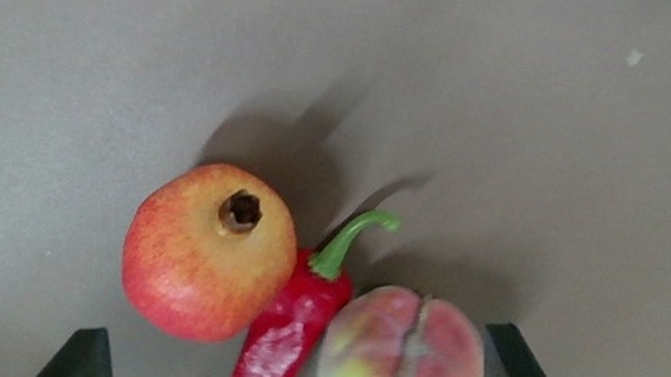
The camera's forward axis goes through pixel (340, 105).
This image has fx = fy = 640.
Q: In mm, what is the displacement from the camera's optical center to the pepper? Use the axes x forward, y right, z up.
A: (314, -28, -115)
